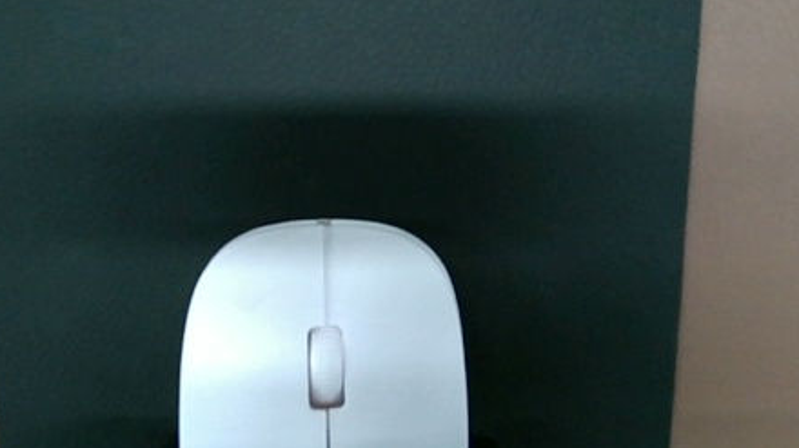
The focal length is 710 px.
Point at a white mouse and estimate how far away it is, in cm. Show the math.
Position in the image: (325, 423)
Edges: (178, 426), (467, 426)
Span in the image = 467 - 178 = 289 px
Actual span ≈ 5.8 cm
Distance = focal length × actual span / span in the image = 710 × 5.8 / 289 = 14.2 cm
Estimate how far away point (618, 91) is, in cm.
15.1
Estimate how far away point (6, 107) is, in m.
0.151
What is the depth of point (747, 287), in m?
0.163
